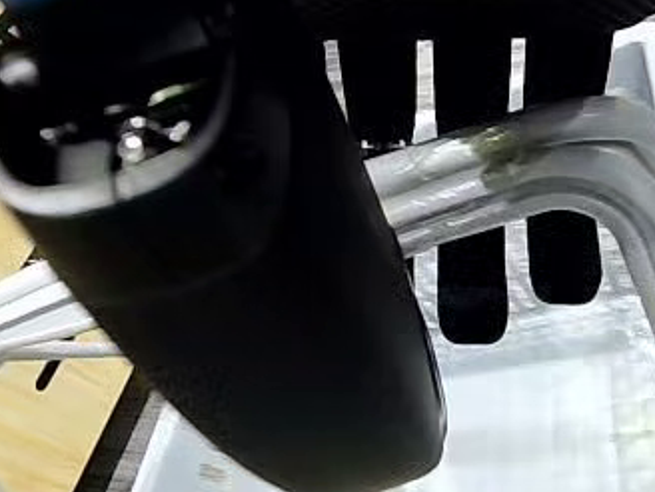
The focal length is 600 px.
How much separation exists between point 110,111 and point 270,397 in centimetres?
3.4

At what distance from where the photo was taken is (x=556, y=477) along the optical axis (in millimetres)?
311

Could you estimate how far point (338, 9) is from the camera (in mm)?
63

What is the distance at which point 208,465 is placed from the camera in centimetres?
30.4

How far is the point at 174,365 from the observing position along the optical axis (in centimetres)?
6.6

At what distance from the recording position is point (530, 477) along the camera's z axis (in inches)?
12.51

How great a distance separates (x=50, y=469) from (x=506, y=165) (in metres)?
0.799

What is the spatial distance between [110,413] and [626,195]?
841 mm

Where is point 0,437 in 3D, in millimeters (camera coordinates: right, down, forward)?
(-340, 201, 708)

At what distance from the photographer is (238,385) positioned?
67 millimetres

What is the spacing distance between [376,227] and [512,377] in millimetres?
324

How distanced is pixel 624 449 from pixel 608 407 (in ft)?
0.091

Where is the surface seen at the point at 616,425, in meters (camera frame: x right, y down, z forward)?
(0.159, 0.099, 0.316)

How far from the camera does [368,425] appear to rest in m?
0.073

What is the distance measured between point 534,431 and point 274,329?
0.315 m

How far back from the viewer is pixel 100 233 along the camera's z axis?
57 millimetres

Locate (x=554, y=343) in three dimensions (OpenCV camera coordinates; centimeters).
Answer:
(14.4, 6.2, 36.8)

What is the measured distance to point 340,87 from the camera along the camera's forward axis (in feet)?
0.347
